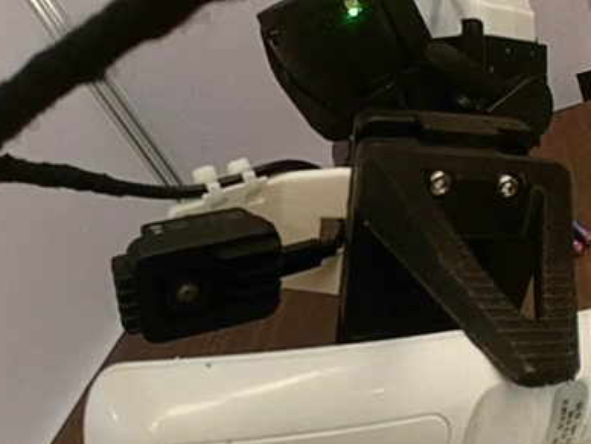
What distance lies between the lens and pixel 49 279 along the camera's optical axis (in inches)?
27.28

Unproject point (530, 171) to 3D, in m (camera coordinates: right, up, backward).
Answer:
(0.070, 0.015, -0.142)

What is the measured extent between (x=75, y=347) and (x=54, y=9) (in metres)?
0.587

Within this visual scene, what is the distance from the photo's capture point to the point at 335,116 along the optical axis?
22.7cm

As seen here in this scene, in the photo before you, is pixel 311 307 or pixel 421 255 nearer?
pixel 421 255

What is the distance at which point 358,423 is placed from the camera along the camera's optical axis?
0.091 m

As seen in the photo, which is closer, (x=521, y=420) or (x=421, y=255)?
(x=521, y=420)

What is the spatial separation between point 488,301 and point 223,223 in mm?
86

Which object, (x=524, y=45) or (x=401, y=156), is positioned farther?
(x=524, y=45)

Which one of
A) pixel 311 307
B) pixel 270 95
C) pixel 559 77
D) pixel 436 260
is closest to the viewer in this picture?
pixel 436 260

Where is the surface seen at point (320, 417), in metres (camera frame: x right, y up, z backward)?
(0.005, -0.036, -0.090)

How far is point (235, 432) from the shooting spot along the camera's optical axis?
8.6 centimetres

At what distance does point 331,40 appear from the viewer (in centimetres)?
20.9

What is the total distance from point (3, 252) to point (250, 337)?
382 mm

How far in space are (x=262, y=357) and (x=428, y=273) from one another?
0.049 m

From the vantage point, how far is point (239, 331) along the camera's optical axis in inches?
22.72

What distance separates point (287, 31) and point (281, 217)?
0.086m

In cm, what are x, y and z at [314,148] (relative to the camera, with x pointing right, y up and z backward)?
(3.1, 11.8, -82.4)

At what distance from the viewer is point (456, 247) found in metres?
0.121

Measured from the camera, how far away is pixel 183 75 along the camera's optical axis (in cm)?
81.8

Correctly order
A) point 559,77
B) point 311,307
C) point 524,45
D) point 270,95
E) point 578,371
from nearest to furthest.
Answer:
point 578,371, point 524,45, point 311,307, point 559,77, point 270,95

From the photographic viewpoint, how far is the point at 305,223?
7.26 inches

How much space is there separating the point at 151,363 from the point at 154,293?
5.8 cm
